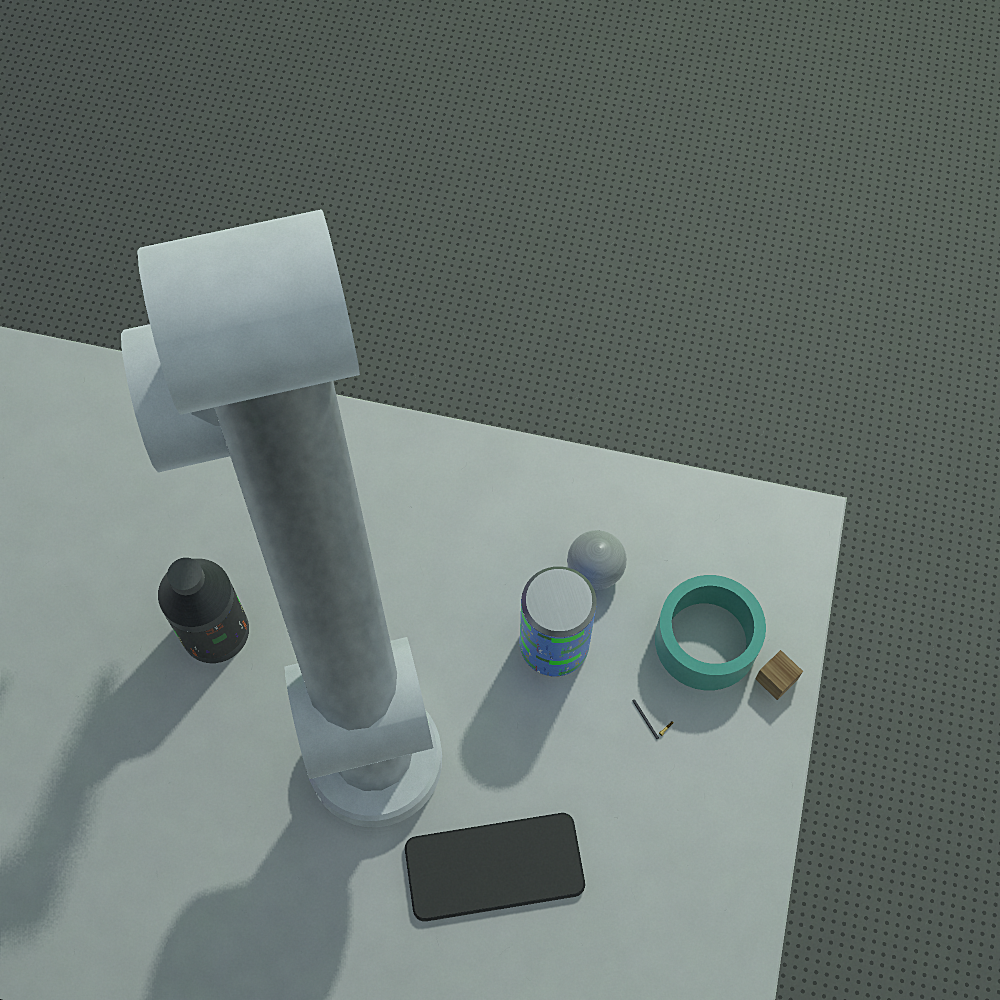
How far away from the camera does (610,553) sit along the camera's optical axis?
1380mm

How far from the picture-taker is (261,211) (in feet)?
8.606

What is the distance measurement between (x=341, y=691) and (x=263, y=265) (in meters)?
0.419

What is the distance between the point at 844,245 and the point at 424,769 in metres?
1.600

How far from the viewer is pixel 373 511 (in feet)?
4.779

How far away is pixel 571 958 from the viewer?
1.283m

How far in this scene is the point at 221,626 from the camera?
1322 mm

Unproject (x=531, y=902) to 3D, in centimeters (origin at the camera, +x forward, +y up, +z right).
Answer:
(129.6, -35.3, 2.8)

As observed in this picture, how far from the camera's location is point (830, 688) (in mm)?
2264

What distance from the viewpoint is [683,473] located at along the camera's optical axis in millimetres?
1474

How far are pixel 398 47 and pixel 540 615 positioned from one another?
1.783 meters

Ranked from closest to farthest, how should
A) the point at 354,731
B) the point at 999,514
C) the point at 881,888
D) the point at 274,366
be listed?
1. the point at 274,366
2. the point at 354,731
3. the point at 881,888
4. the point at 999,514

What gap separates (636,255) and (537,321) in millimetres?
220

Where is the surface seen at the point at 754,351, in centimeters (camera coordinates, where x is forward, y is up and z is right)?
(250.7, 25.2, 43.2)

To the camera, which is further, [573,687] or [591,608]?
[573,687]

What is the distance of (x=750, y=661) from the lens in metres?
1.343

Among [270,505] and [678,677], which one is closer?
[270,505]

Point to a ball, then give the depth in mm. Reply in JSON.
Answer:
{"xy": [598, 558], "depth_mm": 1377}
